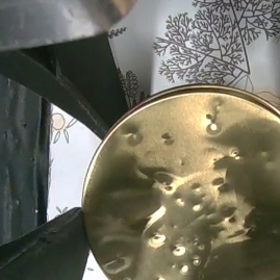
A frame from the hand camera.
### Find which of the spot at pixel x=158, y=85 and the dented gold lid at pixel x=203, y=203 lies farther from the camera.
I'd go with the spot at pixel x=158, y=85.

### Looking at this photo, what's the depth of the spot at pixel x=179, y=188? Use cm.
13.3 cm from the camera.

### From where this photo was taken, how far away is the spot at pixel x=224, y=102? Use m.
The camera is 0.127 m from the spot at pixel x=224, y=102.

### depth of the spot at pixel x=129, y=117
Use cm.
13.5 cm, roughly.

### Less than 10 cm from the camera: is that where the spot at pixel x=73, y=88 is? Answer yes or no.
no

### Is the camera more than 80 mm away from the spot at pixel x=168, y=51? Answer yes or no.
yes

